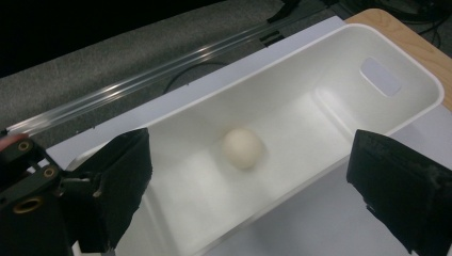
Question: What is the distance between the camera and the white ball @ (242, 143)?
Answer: 10.0 in.

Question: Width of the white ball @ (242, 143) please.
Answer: 1.7 in.

